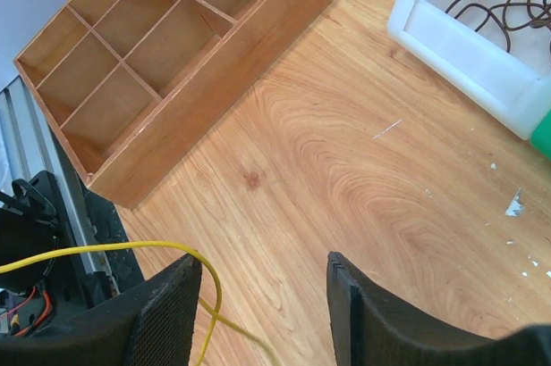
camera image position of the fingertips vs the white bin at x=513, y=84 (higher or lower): lower
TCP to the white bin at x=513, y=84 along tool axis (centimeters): 9.7
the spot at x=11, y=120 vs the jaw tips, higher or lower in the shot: higher
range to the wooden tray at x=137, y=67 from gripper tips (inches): 11.0
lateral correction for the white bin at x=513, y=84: right
